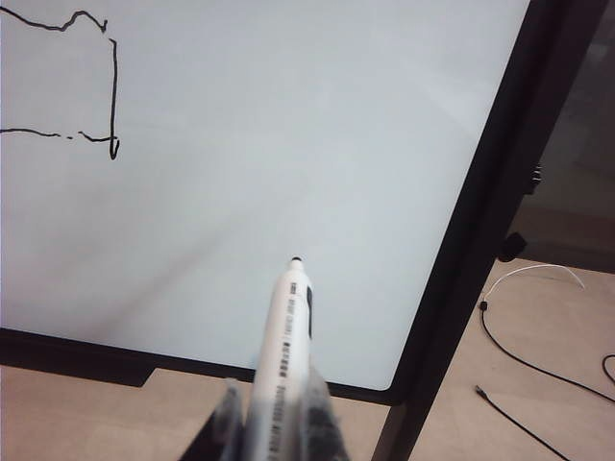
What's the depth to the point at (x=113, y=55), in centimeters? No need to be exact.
approx. 28 centimeters
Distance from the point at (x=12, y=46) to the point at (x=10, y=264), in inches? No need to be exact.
approx. 7 inches
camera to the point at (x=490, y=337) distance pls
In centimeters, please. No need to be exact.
approx. 160 centimeters
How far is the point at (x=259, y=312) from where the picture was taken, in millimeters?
approx. 363 millimeters
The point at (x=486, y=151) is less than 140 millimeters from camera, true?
no
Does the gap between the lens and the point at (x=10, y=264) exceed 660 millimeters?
no
